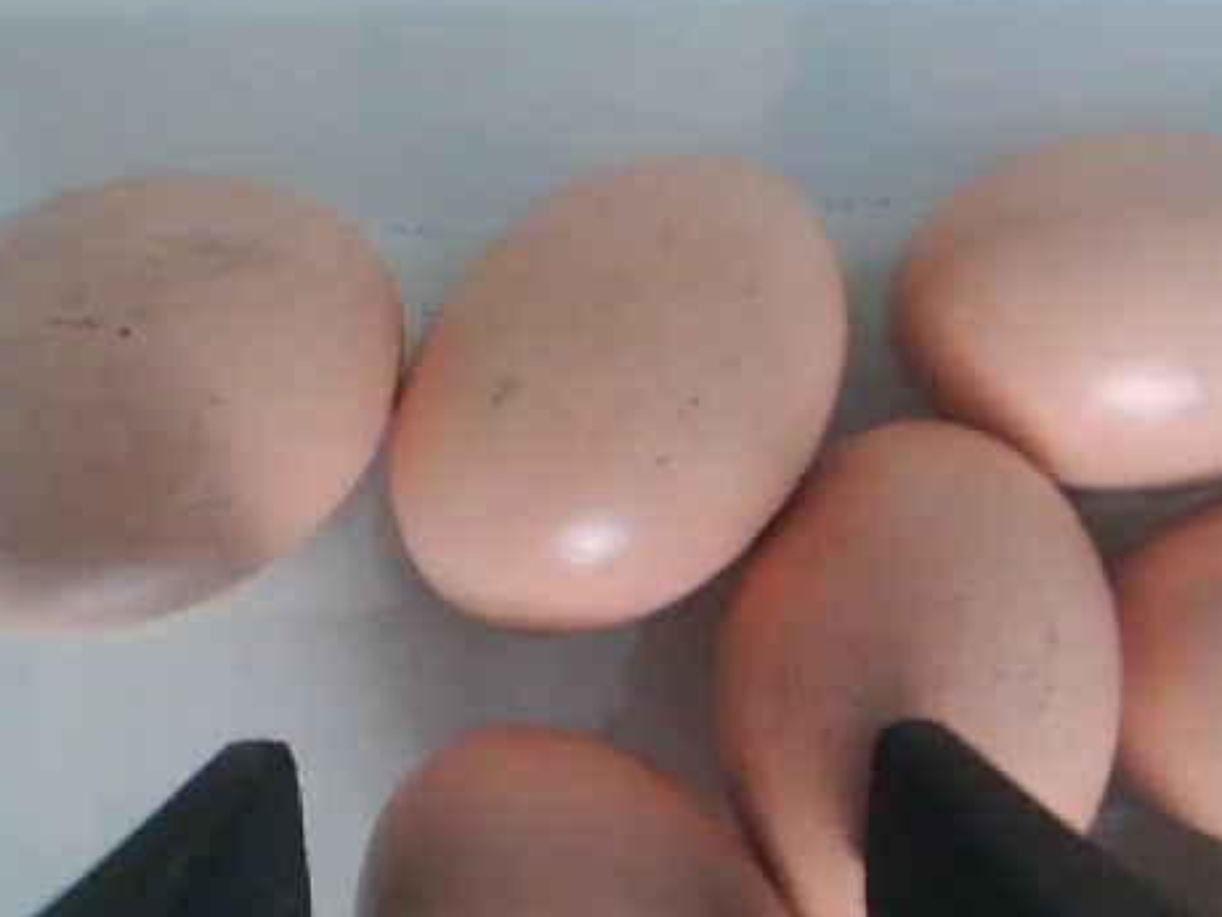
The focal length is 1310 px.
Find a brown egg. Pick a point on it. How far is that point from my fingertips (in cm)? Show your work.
Where the fingertips would meet: pixel (584, 831), depth ~ 12.0 cm
Brown egg: pixel (131, 394), depth ~ 11.8 cm
Forward = object depth - fingertip depth = 11.8 - 12.0 = -0.2 cm
Right of the fingertips ~ -4.1 cm
Down from the fingertips ~ -4.0 cm
Distance = sqrt(forward**2 + right**2 + down**2) = sqrt((-0.2)**2 + (-4.1)**2 + (-4.0)**2) = 5.7 cm
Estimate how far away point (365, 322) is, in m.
0.129
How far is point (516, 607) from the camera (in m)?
0.130
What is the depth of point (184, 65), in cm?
17.0
